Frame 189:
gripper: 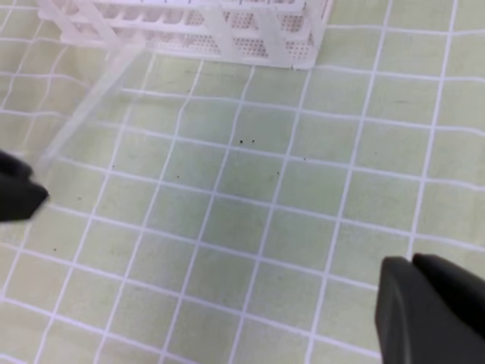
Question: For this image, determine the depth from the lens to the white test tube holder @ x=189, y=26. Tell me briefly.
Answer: Maybe 363 mm.

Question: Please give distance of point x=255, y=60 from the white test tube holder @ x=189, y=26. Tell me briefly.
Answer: Around 58 mm, point to point.

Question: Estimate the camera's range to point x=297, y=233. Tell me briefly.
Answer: 321 mm, roughly.

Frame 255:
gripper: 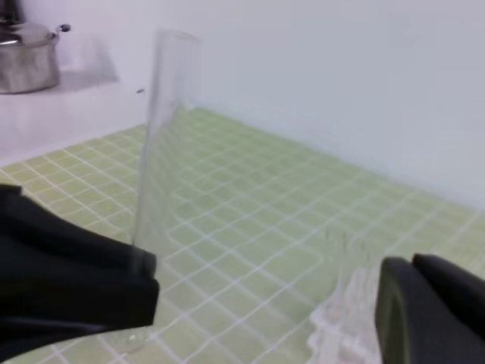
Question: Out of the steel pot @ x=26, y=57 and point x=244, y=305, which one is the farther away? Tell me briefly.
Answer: the steel pot @ x=26, y=57

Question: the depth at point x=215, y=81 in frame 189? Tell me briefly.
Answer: Around 383 mm.

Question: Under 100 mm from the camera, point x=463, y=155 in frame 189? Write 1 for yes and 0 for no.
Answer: 0

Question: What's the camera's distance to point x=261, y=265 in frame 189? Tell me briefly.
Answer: Close to 320 mm.

